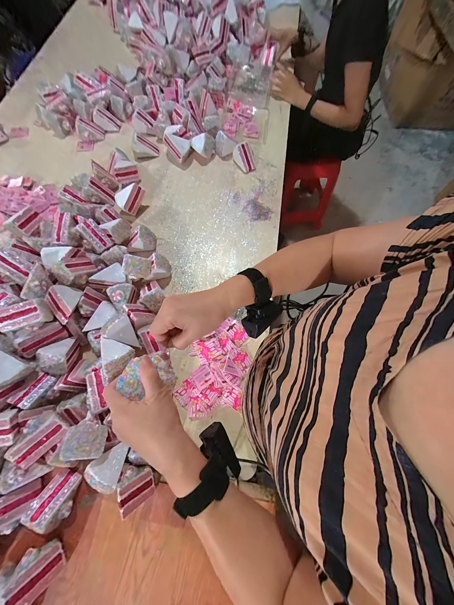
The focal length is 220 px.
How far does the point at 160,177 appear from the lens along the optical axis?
776 mm

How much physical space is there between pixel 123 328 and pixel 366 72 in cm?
106.2

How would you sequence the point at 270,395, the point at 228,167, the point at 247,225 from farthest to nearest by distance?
1. the point at 228,167
2. the point at 247,225
3. the point at 270,395

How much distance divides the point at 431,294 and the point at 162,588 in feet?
2.179

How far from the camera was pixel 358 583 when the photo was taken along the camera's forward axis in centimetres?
13.0

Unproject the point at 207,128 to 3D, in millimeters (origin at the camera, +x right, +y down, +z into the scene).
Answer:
(-69, -636, 794)

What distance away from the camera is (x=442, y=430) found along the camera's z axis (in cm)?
12.4

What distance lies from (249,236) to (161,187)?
1.181 feet

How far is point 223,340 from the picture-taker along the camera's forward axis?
0.576 meters

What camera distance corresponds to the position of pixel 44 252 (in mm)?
566

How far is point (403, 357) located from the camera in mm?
156

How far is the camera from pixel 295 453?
19.6cm

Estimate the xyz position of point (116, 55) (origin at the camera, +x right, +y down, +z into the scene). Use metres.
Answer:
(-0.503, -1.132, 1.005)

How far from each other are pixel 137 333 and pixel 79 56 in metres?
1.321

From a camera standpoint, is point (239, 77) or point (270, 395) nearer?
point (270, 395)

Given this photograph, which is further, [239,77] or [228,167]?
[239,77]

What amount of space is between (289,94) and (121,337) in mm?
1075

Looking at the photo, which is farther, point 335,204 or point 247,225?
point 335,204

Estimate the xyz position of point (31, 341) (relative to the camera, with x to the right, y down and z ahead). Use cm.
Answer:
(-43.2, 8.7, 50.5)

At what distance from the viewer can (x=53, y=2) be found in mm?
1390

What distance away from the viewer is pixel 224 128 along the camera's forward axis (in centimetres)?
83.2

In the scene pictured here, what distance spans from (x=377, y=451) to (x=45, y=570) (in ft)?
2.087

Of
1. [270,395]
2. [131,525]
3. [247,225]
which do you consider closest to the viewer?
[270,395]
